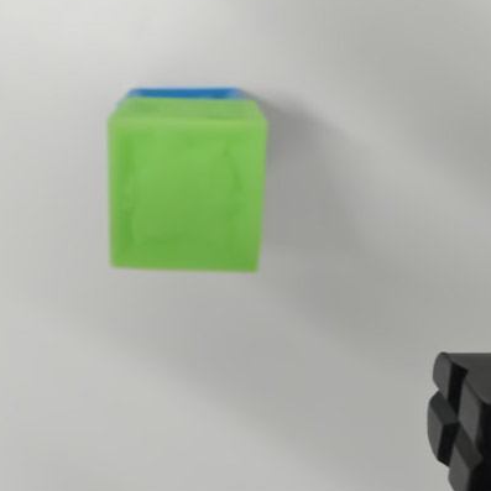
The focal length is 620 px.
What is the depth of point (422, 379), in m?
0.353
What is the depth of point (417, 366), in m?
0.351
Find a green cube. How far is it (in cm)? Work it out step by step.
Pixel: (188, 149)
Endpoints: (110, 179), (264, 179)
Apparent size = 264 - 110 = 154 px
Real size ≈ 5.3 cm
Distance from the camera = focal length × real size / apparent size = 620 × 5.3 / 154 = 21.3 cm
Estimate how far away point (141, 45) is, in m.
0.302
